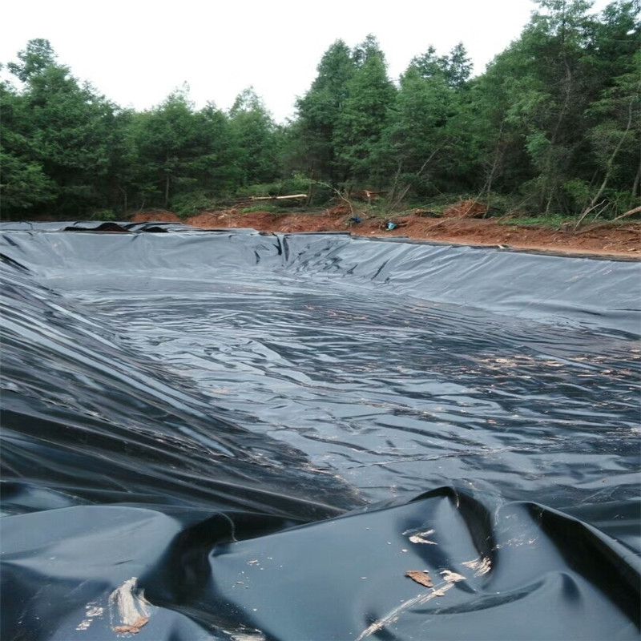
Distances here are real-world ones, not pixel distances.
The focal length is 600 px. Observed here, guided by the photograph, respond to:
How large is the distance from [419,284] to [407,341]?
119 inches

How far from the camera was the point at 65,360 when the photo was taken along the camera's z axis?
2318 millimetres

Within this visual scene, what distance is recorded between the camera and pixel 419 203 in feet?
56.7

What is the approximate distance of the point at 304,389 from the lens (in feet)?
10.2

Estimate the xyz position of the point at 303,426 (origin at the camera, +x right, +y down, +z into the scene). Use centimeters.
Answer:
(-7, 46, 258)

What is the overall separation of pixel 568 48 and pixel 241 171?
516 inches

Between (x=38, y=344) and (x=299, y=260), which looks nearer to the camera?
(x=38, y=344)

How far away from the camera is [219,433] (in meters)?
2.32

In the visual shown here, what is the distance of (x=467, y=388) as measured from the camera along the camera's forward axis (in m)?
3.18

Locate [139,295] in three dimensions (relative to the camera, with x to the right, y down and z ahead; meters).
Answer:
(-1.93, -0.27, 6.36)

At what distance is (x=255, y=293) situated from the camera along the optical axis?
655 centimetres

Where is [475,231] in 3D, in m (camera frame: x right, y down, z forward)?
(3.45, -1.97, 13.29)

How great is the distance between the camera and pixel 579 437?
2.49m

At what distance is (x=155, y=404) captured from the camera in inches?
89.2

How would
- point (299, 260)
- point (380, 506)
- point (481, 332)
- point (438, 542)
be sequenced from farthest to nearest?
point (299, 260), point (481, 332), point (380, 506), point (438, 542)

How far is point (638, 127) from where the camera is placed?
11.9 metres

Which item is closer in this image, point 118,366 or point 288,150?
point 118,366

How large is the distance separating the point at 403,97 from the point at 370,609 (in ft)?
57.2

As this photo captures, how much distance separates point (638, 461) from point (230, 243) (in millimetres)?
7908

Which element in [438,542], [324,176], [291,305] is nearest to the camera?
[438,542]

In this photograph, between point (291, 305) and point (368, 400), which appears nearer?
point (368, 400)

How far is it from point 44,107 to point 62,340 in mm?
20260

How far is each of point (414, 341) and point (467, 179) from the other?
15170mm
